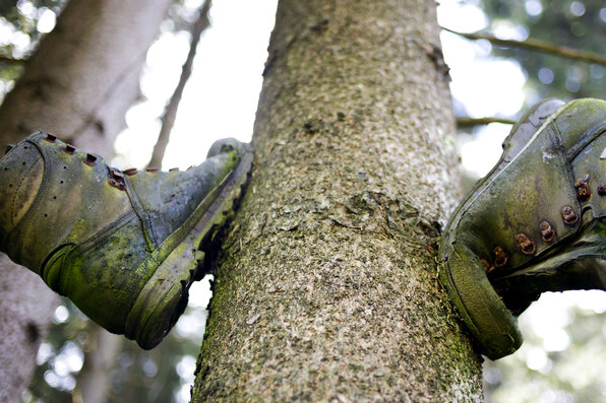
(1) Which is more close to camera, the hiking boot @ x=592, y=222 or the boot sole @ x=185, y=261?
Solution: the hiking boot
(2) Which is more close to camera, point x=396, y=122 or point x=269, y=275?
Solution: point x=269, y=275
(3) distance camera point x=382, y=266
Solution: 0.595 m
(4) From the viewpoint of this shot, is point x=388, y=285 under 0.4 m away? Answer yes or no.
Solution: no
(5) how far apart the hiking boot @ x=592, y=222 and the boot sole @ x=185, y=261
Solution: 0.405 m
